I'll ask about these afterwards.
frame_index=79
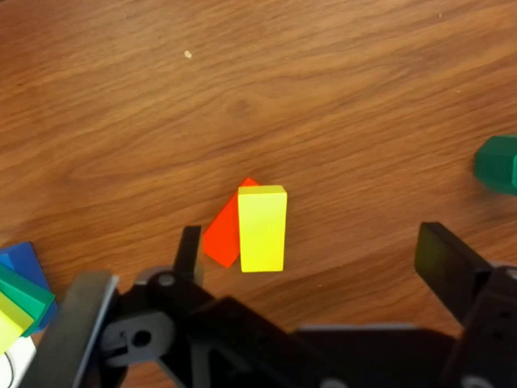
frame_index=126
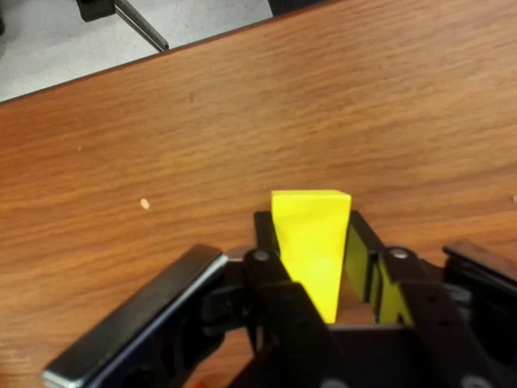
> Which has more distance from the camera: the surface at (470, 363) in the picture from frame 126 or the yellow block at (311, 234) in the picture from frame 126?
the yellow block at (311, 234) in the picture from frame 126
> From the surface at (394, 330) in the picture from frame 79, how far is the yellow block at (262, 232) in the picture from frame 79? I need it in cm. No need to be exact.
approx. 16 cm
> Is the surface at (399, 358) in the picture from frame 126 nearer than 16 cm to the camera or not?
yep
